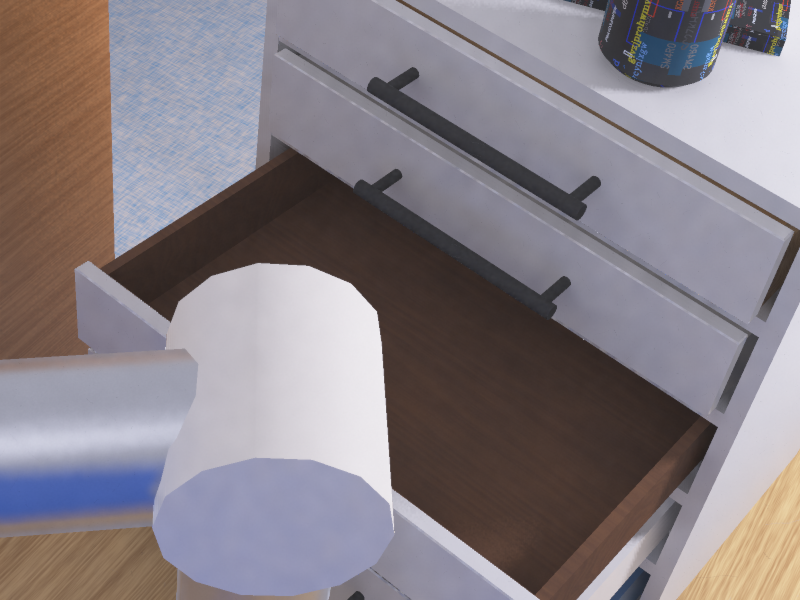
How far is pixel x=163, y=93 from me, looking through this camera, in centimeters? 246.7
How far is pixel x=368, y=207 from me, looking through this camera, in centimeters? 111.2
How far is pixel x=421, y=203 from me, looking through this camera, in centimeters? 96.1
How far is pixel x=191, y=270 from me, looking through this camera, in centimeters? 103.2
